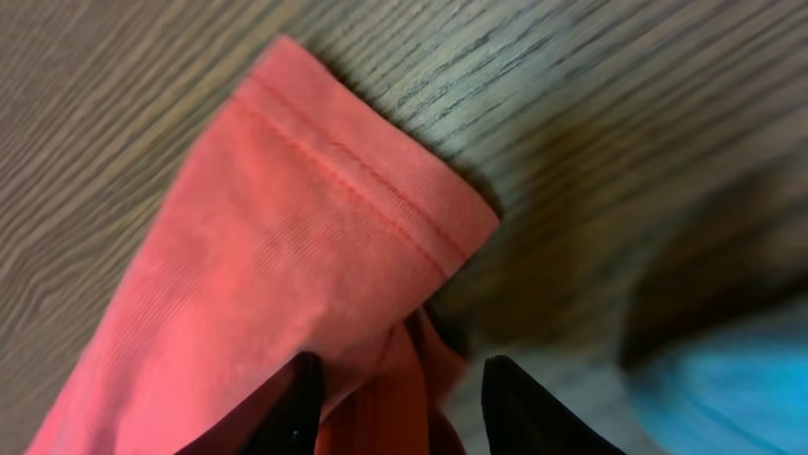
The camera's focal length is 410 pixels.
the red cloth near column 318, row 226 side relative to gripper (left/right)	left
TCP approach distance the red cloth	1 in
Image vertical correction to aim the jaws at the red cloth	up
